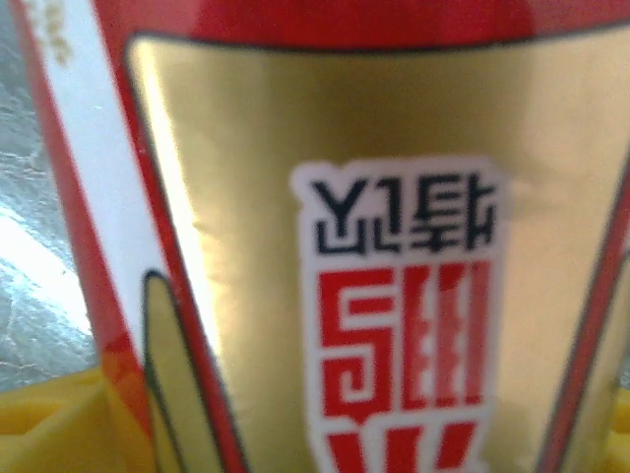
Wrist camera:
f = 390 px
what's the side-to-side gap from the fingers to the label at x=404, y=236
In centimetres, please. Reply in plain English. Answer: Maybe 0.9 centimetres to the right.
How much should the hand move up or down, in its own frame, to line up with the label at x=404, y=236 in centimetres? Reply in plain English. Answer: Go 5.4 centimetres up.
